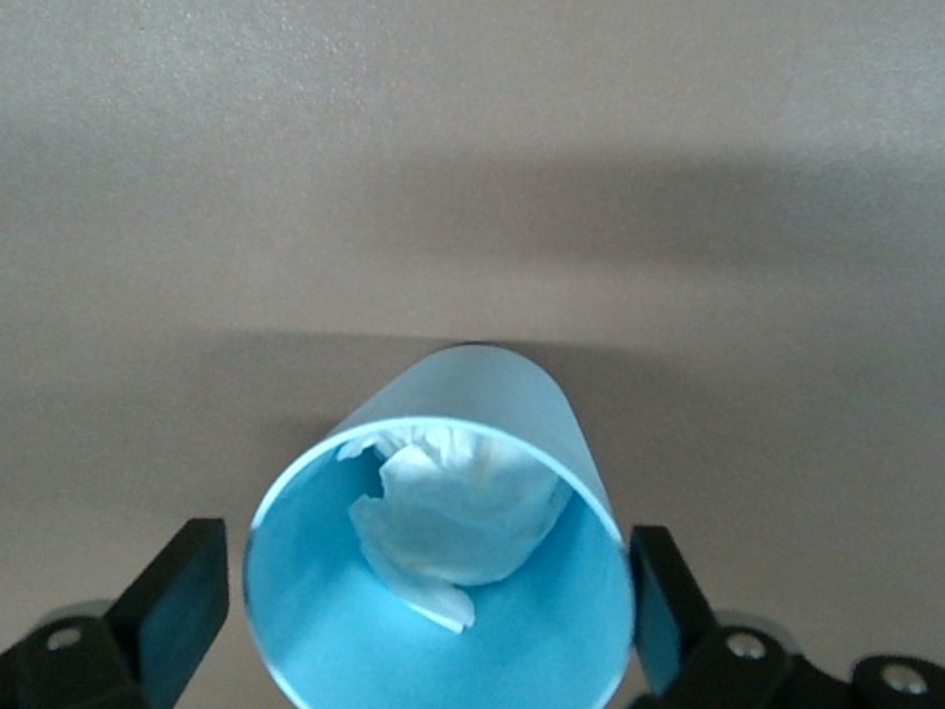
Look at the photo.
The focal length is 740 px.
How much do the fingers need to go left or right to get in line with the tissue-stuffed cup @ [450, 506]?
Right by 0.4 cm

How far does the hand have to reach forward to get level with the tissue-stuffed cup @ [450, 506]?
About 1.5 cm

